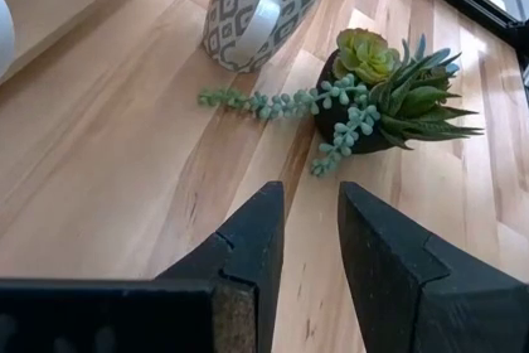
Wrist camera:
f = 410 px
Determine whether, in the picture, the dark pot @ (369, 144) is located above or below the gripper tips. Above.
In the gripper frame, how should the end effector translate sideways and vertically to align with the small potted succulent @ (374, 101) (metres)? 0.065 m right / 0.033 m down.
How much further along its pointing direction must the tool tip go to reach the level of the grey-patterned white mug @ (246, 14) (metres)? About 0.224 m.
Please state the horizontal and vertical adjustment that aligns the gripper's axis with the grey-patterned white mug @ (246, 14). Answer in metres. 0.035 m left / 0.032 m up.
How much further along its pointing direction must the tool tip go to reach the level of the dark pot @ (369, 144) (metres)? About 0.217 m.
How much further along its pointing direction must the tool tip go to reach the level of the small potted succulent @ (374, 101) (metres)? About 0.214 m.
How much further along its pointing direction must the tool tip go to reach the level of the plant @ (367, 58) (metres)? About 0.248 m.
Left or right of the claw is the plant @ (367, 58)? Right.
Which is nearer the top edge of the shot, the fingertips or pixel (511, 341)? The fingertips.
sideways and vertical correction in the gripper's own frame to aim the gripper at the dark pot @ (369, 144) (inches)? 2.5 in right / 2.8 in down.
